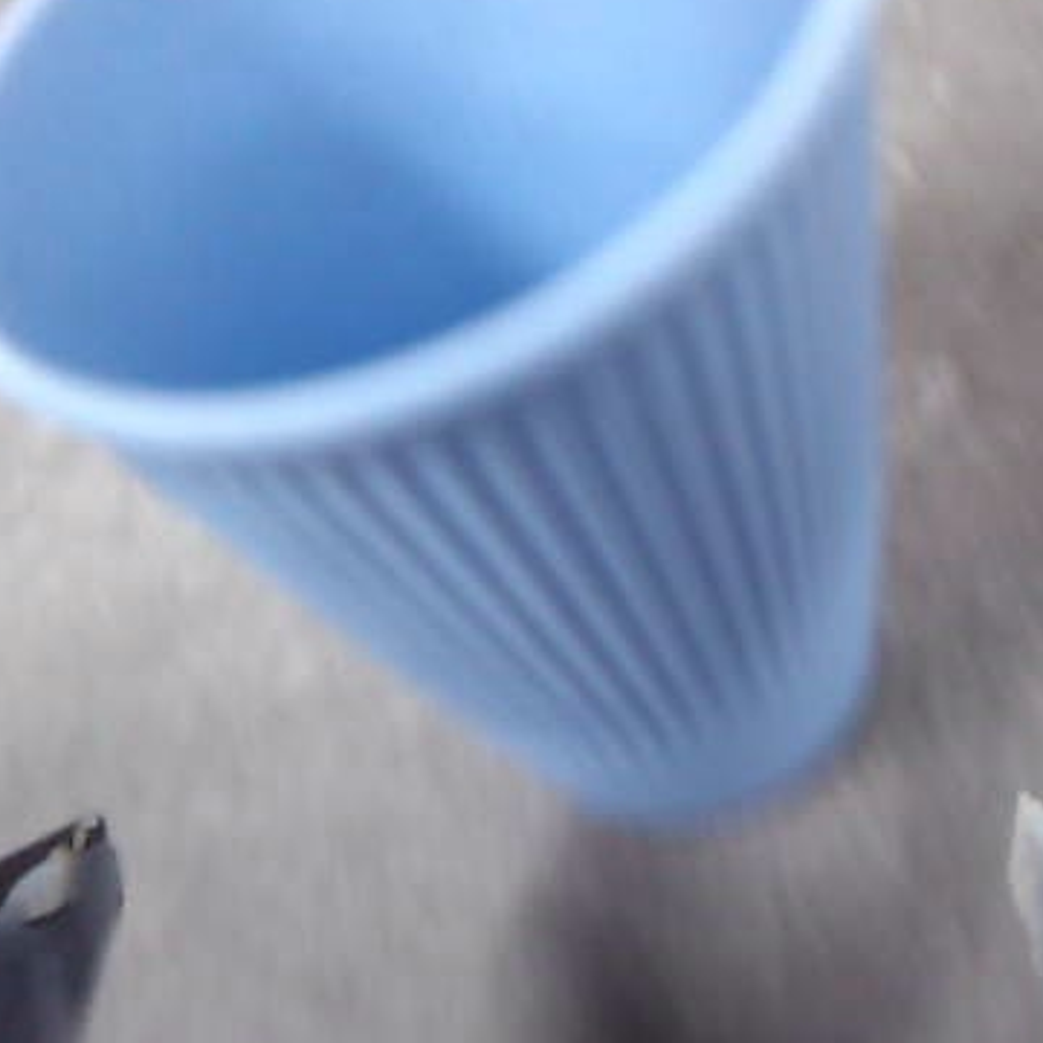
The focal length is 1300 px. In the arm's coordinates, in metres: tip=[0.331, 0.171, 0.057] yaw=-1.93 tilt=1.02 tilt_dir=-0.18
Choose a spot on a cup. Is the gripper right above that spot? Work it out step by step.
Cup: at (502, 404)
Where the gripper would land: (578, 853)
Gap right in the picture ≈ 0.012 m (measured in the arm's xy plane; from this camera angle, the point appears left of the landing spot)
Gap up in the picture ≈ 0.000 m
Picture right, in the arm's axes = (cos(yaw), sin(yaw)) = (cos(-1.93), sin(-1.93)) = (-0.352, -0.936)
Picture up, in the arm's axes = (-sin(yaw), cos(yaw)) = (0.936, -0.352)
Move = gap right × picture right + gap up × picture up = 0.012 × (-0.352, -0.936) + 0.000 × (0.936, -0.352) = (-0.004, -0.011) m
Goal = tip + move = (0.331, 0.171) + (-0.004, -0.011) = (0.327, 0.160) m
Length of the move = √((-0.004)² + (-0.011)²) = 0.012 m
Lined up (within 0.02 m)? 0.012 < 0.02, so yes
